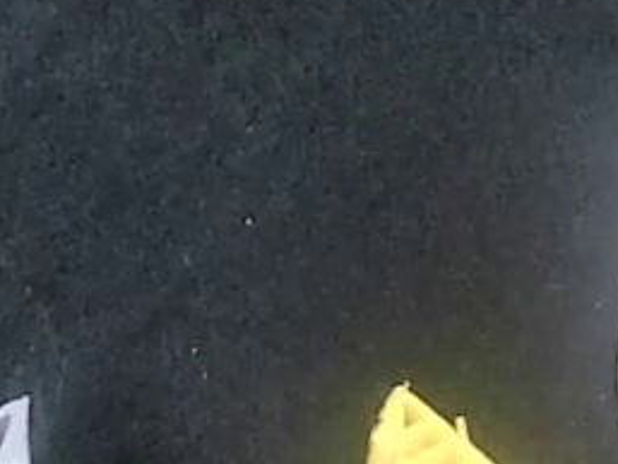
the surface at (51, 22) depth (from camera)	15.8 centimetres
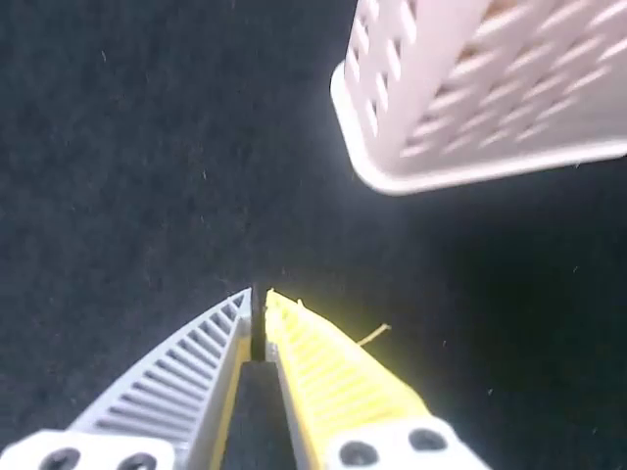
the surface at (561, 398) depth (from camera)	16.7 centimetres
